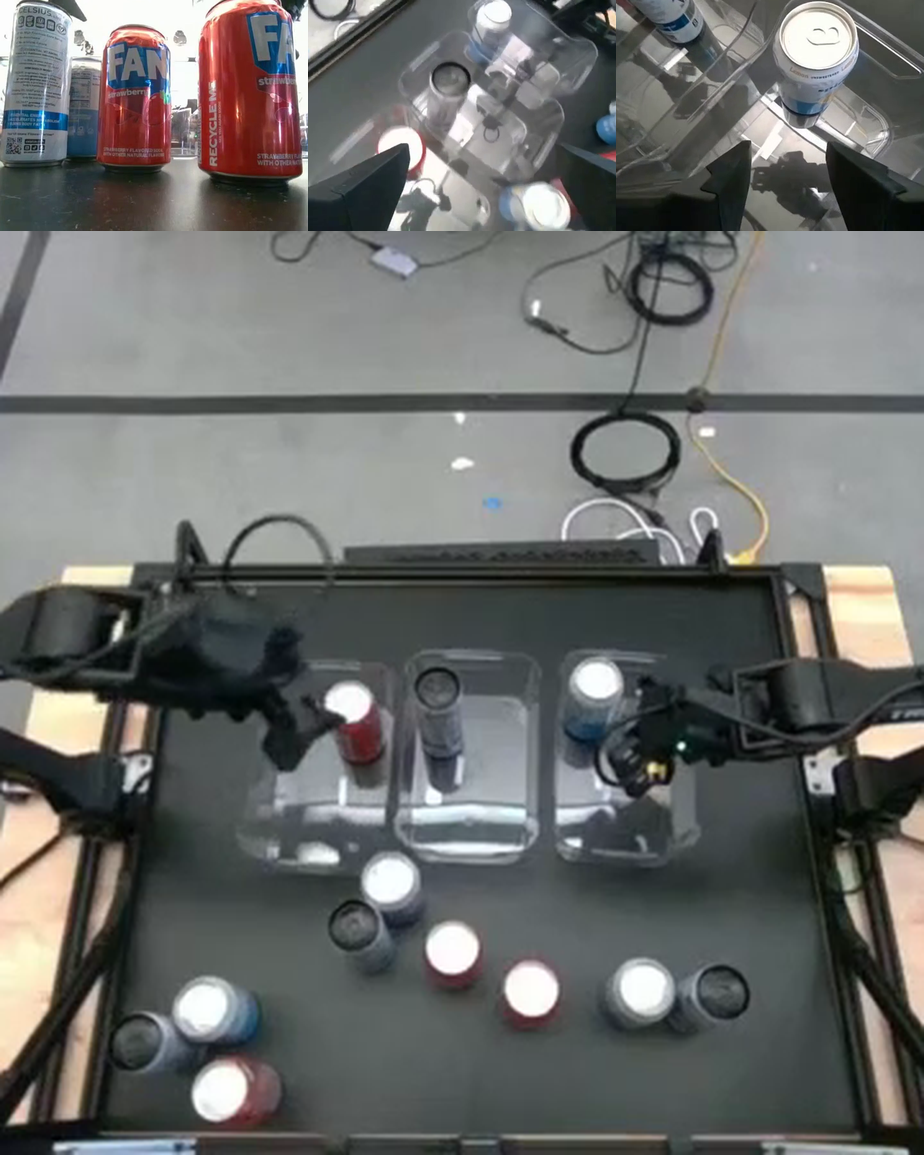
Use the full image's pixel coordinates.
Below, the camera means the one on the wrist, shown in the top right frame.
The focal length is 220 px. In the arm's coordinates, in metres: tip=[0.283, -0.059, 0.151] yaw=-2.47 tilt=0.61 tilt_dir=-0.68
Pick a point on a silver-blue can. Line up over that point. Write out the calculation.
Silver-blue can: pixel (816, 49)
Where the gripper would land: (798, 157)
Offset right in the image ≈ 0.018 m
Offset up in the image ≈ 0.073 m
Image right, in the arm's axes = (cos(yaw), sin(yaw)) = (cos(-2.47), sin(-2.47)) = (-0.783, -0.622)
Image up, in the arm's axes = (-sin(yaw), cos(yaw)) = (0.622, -0.783)
Move = offset right · image right + offset up · image up = 0.018 · (-0.783, -0.622) + 0.073 · (0.622, -0.783) = (0.031, -0.068) m
New position = tip + move = (0.283, -0.059) + (0.031, -0.068) = (0.314, -0.127) m
Distance to move = √(0.031² + (-0.068)²) = 0.075 m
Lined up before moving (within 0.02 m)? 0.075 ≥ 0.02, so no
